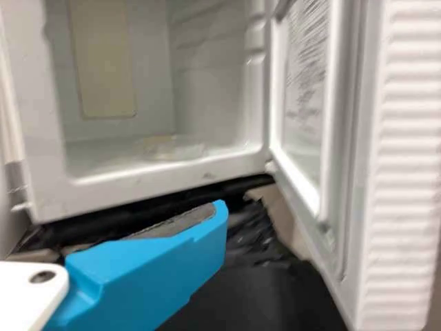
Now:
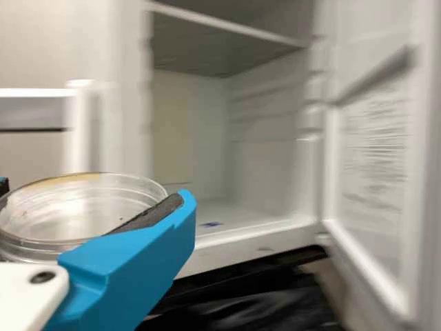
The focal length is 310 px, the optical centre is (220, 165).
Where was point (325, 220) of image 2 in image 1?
[271, 146]
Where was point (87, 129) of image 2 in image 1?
out of view
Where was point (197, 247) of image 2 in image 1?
[132, 177]
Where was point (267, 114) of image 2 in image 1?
[212, 35]
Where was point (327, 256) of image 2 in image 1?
[274, 182]
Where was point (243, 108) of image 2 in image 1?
[188, 31]
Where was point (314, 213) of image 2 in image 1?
[261, 140]
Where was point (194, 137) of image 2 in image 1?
[136, 67]
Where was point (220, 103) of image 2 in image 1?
[163, 27]
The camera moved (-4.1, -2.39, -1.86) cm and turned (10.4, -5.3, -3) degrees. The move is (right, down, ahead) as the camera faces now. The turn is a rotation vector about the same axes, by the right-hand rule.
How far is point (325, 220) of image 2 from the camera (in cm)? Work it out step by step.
Match in image 1: (271, 146)
Lens distortion: small
With the camera's turn undone = (271, 146) rotated by (-10.4, 5.3, 3) degrees = (301, 206)
Disparity in x = 301 - 325 = -24 px
Pixels from centre = 301 - 220 = 81 px
Depth = (focal length * move right - pixels from centre * move ahead) / disparity = (310 * (-4.1) - 81 * (-1.86)) / (-24) = (-1271 - (-150.66)) / (-24) = -1120.34 / (-24) = 46.7 cm
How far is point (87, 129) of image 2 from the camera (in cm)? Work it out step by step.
Match in image 1: out of view, so can't triangulate
Depth by eye ~ 37.5 cm
